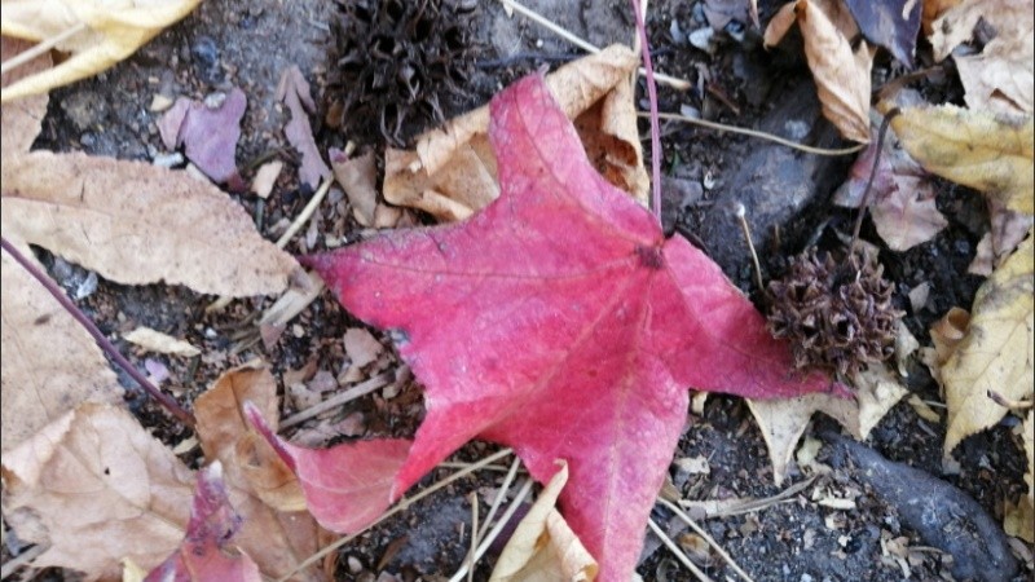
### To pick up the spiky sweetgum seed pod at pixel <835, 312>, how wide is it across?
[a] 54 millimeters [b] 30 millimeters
b

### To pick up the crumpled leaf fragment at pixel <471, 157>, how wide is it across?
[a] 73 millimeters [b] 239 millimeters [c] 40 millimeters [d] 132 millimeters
c

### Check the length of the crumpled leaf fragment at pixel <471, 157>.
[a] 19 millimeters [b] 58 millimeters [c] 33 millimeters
b

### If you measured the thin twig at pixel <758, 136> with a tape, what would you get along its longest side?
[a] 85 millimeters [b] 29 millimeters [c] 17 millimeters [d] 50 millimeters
d

